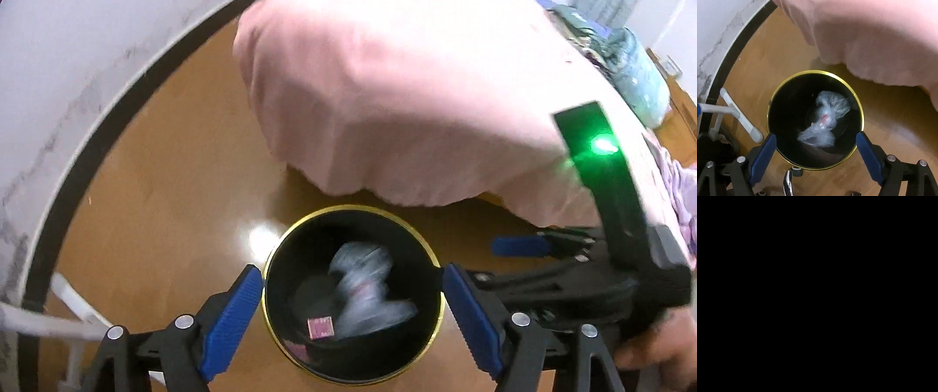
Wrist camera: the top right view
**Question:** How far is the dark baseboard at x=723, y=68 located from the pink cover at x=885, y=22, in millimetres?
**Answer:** Straight line: 907 mm.

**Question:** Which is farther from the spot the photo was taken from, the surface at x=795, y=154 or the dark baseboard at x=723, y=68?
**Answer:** The dark baseboard at x=723, y=68, I'd say.

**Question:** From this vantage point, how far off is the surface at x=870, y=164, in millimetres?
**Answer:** Looks like 79 mm.

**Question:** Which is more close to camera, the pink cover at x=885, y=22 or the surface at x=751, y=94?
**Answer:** That would be the pink cover at x=885, y=22.

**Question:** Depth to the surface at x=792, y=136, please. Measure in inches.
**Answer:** Maybe 15.0 in.

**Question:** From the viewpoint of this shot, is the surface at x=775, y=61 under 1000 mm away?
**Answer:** Yes.

